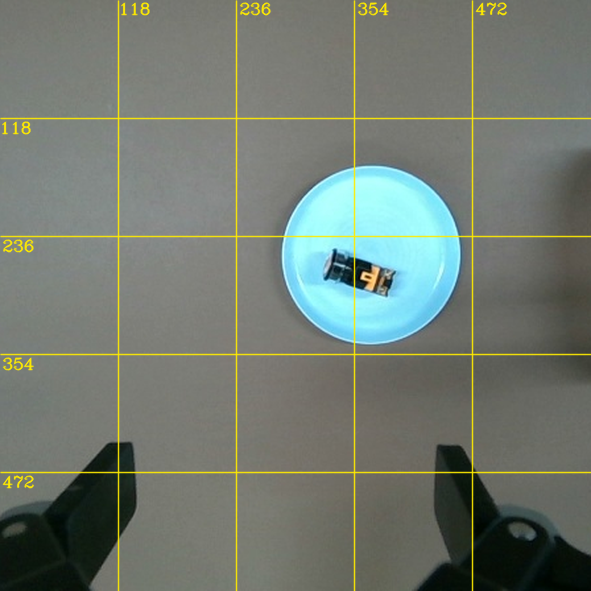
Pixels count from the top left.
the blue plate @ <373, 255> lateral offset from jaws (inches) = right: 2.7
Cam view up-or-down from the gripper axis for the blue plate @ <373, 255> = up
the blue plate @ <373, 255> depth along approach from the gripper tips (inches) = 15.4
